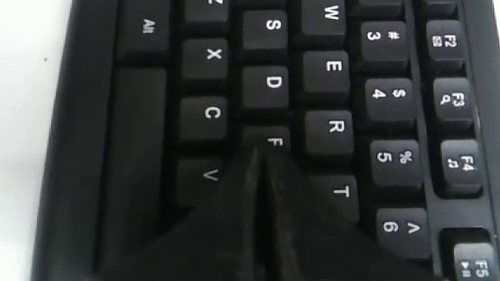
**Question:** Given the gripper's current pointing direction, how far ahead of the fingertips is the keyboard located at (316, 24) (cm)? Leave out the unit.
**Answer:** 3.5

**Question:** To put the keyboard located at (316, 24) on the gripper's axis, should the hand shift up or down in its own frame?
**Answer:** up

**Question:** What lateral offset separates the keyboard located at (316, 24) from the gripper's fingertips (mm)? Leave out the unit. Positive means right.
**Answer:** 18

